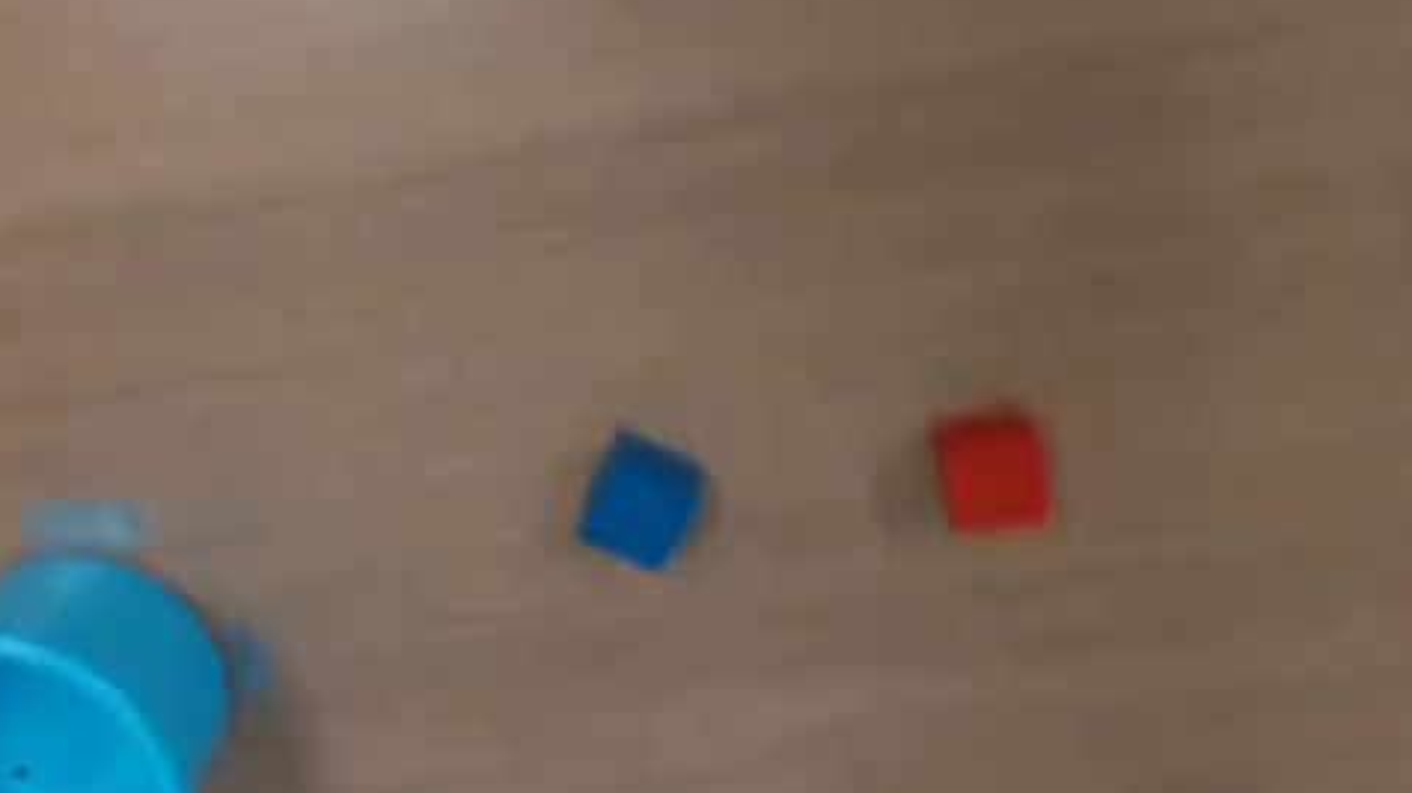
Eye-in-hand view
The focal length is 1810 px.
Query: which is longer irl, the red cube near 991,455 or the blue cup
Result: The blue cup.
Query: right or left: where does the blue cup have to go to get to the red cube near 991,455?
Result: Right.
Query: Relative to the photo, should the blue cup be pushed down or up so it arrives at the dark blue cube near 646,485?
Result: Up.
